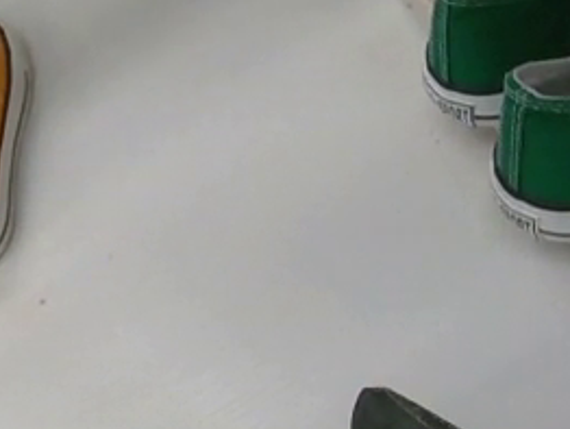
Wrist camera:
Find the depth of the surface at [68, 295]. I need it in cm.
It's roughly 49.2cm from the lens.
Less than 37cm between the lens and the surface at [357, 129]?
No
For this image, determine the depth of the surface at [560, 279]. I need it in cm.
I'd say 42.5cm.
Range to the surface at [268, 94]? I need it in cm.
Roughly 55.2cm.
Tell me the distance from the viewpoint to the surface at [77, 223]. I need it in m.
It's 0.527m away.
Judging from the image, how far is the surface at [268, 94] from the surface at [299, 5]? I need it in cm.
About 8.1cm apart.
